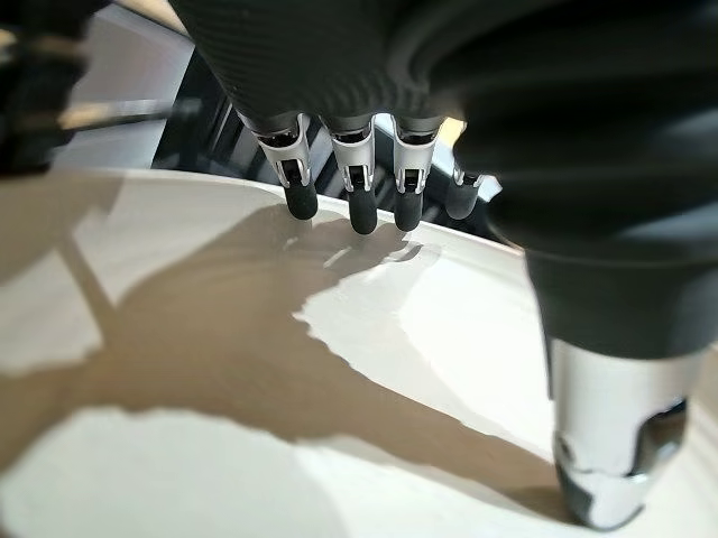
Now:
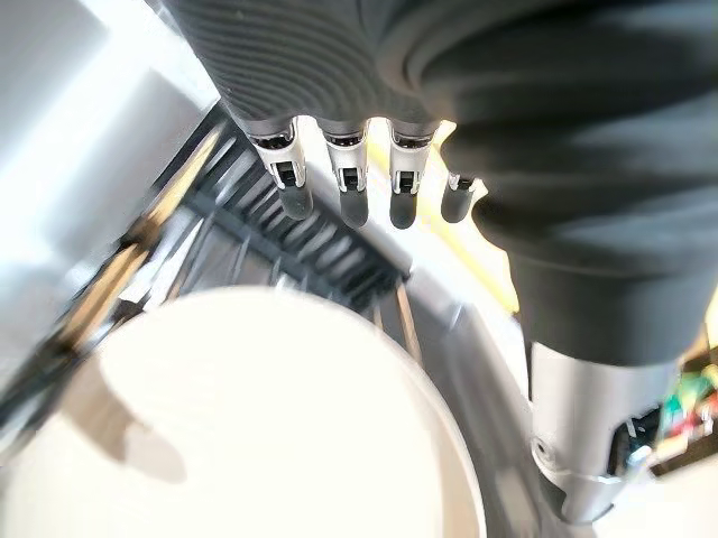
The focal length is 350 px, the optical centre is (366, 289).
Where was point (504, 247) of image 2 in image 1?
on the gripper
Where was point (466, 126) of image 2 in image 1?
on the gripper
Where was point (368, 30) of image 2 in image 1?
on the gripper
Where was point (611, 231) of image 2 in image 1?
moved
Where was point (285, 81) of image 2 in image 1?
on the gripper
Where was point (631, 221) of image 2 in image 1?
moved
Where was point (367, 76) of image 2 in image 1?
on the gripper
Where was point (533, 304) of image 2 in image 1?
on the gripper
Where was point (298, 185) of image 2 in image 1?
on the gripper
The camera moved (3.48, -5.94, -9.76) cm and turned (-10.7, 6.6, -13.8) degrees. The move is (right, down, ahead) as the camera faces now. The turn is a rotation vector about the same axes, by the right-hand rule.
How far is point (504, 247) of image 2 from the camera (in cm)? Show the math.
In image 1: it moves with the camera, so can't triangulate
Depth by eye ≈ 6.5 cm
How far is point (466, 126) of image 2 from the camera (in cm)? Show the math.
In image 1: it moves with the camera, so can't triangulate
Depth by eye ≈ 6.0 cm
